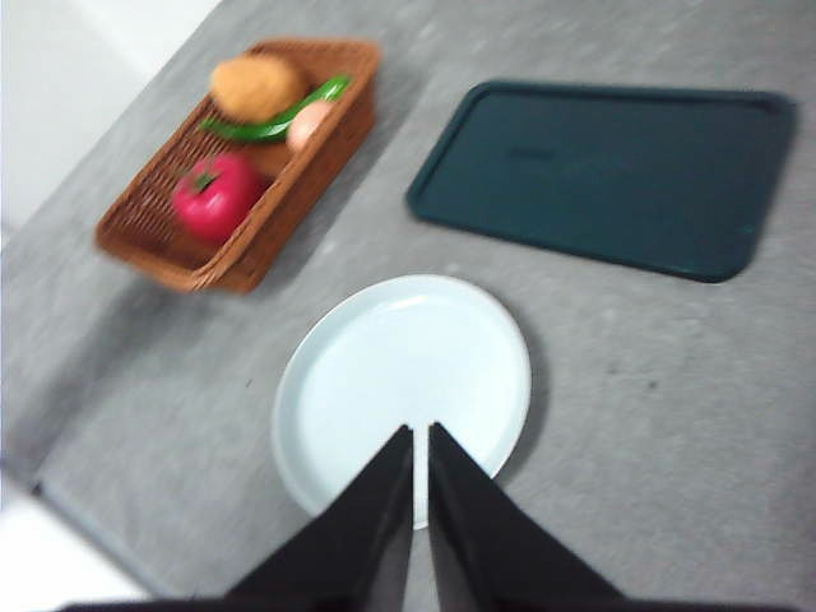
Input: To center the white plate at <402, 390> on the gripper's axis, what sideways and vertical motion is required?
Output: 12 millimeters left; 130 millimeters down
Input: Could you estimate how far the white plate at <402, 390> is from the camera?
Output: 402 millimeters
